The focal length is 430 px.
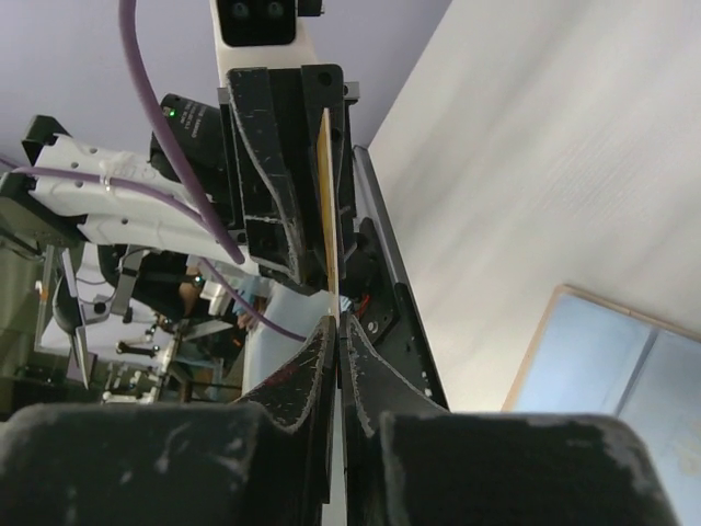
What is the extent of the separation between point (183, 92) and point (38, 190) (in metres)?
0.36

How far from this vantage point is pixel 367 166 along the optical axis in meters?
0.70

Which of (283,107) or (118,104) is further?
(118,104)

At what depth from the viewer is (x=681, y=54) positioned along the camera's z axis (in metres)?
0.26

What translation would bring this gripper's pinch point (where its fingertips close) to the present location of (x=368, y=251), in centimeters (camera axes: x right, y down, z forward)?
(2.8, -4.0, 41.5)

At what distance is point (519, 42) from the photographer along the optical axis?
16.36 inches

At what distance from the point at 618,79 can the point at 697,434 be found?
23.4cm

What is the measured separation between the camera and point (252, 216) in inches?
9.06

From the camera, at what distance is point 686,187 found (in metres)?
0.24

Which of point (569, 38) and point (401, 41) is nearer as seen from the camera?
point (569, 38)

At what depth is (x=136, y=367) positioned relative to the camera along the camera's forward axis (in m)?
3.05

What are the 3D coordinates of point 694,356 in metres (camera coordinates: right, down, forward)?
(0.169, 0.044, 0.208)

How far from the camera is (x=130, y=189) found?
379 millimetres

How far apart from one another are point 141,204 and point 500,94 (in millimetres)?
356

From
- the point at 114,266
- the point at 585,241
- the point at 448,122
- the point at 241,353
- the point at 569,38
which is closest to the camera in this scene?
the point at 585,241

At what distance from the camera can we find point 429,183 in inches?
19.57

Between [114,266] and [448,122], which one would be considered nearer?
[448,122]

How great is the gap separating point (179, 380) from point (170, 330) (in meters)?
0.55

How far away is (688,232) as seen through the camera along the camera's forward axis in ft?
0.75

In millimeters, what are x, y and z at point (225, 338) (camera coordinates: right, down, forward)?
(-992, 566, 3397)

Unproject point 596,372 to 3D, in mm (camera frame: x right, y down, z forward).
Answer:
(146, 62, 252)

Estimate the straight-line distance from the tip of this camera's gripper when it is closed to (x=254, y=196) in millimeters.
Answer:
110

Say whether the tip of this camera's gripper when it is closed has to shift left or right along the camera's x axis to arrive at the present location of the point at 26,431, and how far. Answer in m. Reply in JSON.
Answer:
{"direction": "left", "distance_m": 0.022}

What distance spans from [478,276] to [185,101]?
0.890ft

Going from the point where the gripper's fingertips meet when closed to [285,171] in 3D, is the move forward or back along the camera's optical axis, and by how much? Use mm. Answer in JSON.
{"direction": "forward", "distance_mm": 51}

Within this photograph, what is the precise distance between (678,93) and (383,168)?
401 mm

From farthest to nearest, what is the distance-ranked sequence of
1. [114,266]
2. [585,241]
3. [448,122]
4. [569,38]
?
1. [114,266]
2. [448,122]
3. [569,38]
4. [585,241]
